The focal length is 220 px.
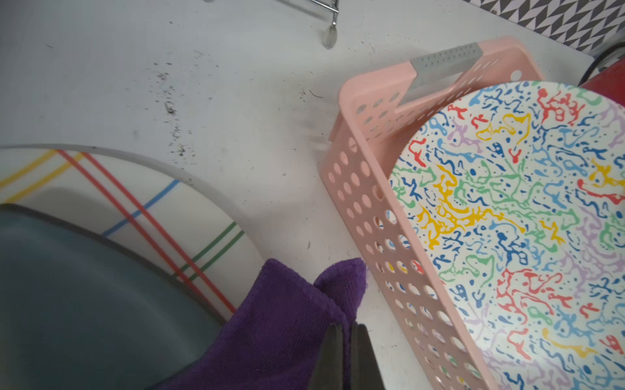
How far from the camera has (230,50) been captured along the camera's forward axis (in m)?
0.20

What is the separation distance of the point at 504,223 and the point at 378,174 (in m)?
0.16

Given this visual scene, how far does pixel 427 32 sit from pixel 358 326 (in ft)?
1.21

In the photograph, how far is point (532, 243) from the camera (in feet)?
0.65

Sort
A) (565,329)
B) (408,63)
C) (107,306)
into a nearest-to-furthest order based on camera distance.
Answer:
1. (107,306)
2. (408,63)
3. (565,329)

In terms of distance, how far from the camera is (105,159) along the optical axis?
142 millimetres

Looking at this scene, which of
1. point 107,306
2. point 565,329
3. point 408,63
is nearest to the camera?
point 107,306

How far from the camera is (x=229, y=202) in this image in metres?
0.16

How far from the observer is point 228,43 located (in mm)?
200

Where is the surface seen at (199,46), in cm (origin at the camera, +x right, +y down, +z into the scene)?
(-10.9, -12.9, 19.1)

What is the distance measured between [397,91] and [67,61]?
0.24 m

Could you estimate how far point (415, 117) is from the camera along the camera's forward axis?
0.22 meters

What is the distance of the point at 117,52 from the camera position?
0.17 metres

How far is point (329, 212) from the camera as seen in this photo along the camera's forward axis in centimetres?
18.5

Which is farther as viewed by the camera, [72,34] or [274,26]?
[274,26]

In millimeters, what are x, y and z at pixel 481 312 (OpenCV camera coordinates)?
(133, 87, 185)

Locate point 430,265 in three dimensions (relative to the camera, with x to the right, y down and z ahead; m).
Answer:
(0.059, 0.032, 0.121)

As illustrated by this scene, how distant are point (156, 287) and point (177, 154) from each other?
8.8 centimetres

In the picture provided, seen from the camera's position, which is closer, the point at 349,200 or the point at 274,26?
the point at 349,200

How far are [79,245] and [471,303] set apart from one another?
0.27m

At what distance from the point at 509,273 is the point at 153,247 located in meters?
0.28

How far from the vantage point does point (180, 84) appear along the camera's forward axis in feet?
0.58

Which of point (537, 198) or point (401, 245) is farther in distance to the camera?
point (537, 198)
